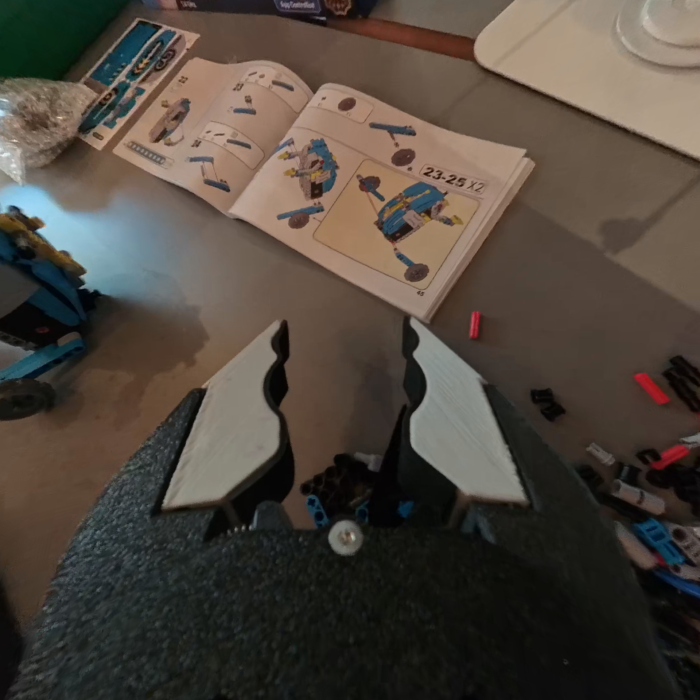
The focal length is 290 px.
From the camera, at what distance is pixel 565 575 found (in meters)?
0.050

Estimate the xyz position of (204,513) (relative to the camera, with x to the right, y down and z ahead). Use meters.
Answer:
(-0.029, 0.033, 0.059)

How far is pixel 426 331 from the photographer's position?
0.119m

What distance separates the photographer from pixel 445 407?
0.275 feet

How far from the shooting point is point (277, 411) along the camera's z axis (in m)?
0.084

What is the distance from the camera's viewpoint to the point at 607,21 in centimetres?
19.9

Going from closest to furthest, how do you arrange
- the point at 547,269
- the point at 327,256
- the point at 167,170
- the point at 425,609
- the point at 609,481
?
the point at 425,609 → the point at 609,481 → the point at 547,269 → the point at 327,256 → the point at 167,170

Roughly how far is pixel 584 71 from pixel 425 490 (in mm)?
284

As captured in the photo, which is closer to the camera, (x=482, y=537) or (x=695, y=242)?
(x=482, y=537)

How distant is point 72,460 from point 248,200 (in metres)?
0.229

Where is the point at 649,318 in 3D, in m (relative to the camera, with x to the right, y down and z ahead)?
(0.154, -0.016, 0.151)

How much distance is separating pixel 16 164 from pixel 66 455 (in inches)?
11.69

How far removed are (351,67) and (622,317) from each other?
28.5 centimetres

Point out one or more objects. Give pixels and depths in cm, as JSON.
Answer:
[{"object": "model", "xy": [34, 288], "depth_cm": 19.2}, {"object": "red pin", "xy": [474, 324], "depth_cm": 16.7}, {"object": "open instruction booklet", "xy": [341, 170], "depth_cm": 21.2}]

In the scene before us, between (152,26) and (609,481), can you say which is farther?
(152,26)

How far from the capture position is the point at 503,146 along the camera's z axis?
0.194m

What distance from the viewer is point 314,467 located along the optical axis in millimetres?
171

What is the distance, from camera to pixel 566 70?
0.646ft
